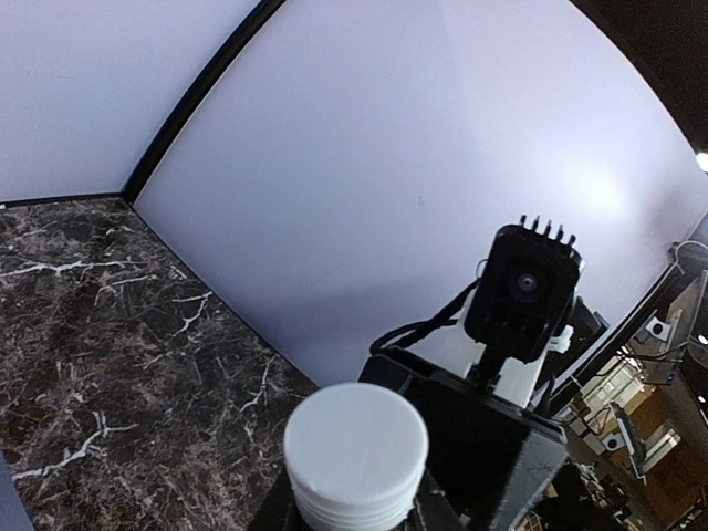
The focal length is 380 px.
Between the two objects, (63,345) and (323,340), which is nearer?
(63,345)

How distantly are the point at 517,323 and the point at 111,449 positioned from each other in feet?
1.317

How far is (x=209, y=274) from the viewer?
78.9cm

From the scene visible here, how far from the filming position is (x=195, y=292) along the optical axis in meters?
0.667

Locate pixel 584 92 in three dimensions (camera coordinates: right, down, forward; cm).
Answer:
(47.1, -34.3, 58.8)

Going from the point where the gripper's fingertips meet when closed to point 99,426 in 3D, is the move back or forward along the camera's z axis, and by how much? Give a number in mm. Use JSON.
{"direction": "forward", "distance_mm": 236}

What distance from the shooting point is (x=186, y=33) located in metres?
0.556

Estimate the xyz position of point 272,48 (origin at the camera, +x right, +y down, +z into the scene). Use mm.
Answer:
(-147, -446, 678)

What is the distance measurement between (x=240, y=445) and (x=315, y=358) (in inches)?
13.06

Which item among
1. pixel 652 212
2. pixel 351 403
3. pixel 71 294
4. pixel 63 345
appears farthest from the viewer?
pixel 652 212

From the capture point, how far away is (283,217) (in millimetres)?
739

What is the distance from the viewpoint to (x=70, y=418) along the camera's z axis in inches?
12.03

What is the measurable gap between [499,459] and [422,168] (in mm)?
604

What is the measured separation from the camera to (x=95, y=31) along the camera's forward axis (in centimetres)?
38.8

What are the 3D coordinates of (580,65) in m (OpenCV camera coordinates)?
(0.466, -0.398, 0.578)

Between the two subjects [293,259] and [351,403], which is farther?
[293,259]

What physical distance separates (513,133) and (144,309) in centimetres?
70.8

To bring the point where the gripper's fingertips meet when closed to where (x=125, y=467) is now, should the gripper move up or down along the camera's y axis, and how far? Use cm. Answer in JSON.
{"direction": "down", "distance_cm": 15.6}

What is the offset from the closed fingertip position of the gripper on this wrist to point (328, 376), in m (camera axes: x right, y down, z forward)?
(-0.038, 0.178, 0.692)

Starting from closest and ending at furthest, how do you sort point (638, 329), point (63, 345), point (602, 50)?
point (63, 345) → point (602, 50) → point (638, 329)

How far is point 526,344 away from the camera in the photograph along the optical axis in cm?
14.2

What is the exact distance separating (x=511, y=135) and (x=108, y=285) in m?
0.737

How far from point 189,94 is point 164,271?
37.6cm

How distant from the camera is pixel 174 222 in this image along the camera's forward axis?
2.571 ft

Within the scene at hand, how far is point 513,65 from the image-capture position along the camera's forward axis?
607mm

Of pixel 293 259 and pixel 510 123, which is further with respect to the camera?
pixel 293 259

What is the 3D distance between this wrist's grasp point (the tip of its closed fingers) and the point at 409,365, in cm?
9.0
